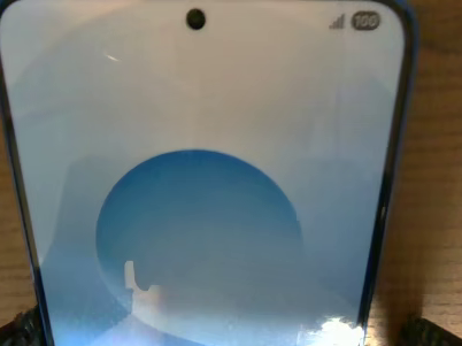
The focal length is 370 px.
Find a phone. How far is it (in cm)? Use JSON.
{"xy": [203, 114], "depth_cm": 6.7}
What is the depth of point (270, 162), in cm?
7.0
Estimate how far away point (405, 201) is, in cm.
8.2
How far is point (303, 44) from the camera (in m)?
0.062
